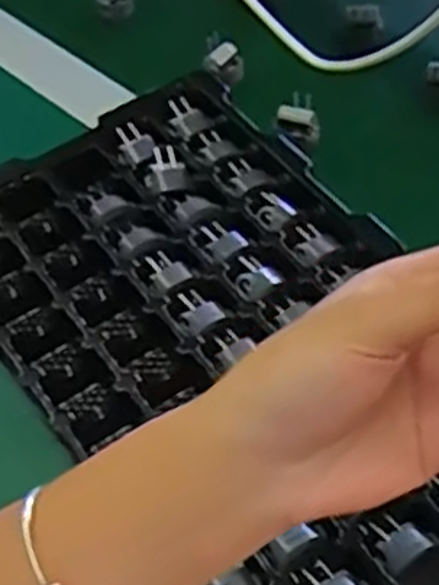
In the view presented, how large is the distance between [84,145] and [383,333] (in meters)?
0.322

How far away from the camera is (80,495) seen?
0.301 metres

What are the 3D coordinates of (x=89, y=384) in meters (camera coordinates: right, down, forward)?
(-0.069, 0.049, 0.468)

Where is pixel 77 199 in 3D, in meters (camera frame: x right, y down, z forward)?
(-0.082, -0.053, 0.526)

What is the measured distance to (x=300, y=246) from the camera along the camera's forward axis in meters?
0.492

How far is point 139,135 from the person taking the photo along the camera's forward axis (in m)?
0.553

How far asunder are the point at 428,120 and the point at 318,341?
0.361m

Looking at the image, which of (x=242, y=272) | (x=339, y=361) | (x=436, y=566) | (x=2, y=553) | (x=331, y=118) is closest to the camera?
(x=339, y=361)

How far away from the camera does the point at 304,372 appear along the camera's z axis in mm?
280

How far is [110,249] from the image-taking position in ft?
1.630

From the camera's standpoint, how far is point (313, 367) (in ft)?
0.917

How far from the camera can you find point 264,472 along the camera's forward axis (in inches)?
11.12

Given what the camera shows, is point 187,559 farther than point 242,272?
No

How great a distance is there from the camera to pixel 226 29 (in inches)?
24.76

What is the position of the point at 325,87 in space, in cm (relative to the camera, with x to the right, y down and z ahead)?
(7.0, -13.3, 60.3)

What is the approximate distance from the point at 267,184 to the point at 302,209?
0.100 ft

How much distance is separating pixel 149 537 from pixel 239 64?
16.41 inches

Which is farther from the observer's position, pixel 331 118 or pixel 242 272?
pixel 331 118

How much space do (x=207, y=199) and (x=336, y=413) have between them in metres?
0.254

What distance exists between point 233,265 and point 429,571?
0.650ft

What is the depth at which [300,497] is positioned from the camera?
0.287m

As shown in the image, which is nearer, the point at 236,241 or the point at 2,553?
the point at 2,553

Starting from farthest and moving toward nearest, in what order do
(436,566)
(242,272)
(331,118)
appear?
(331,118)
(242,272)
(436,566)
